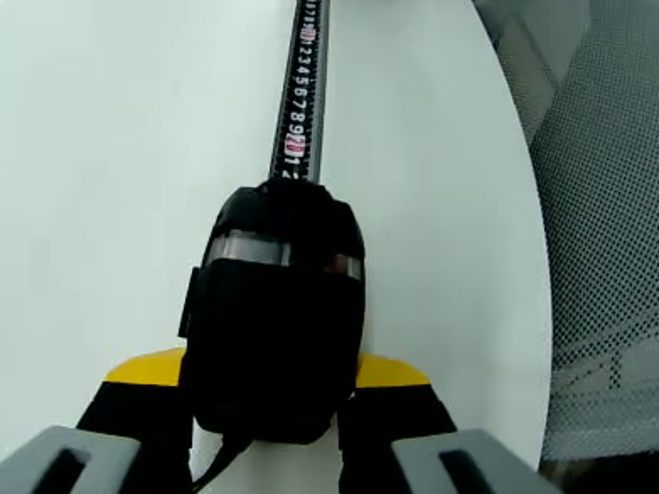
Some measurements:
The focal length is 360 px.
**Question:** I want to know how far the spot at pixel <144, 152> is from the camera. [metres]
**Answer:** 0.177

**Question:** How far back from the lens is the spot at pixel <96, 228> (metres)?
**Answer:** 0.157

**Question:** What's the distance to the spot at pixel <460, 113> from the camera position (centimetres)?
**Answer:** 23.6

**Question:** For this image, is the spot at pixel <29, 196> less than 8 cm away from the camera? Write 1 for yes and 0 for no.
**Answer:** 0

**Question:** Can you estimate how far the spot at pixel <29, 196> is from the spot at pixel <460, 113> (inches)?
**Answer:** 11.5

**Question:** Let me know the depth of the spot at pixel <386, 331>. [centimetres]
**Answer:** 17.0

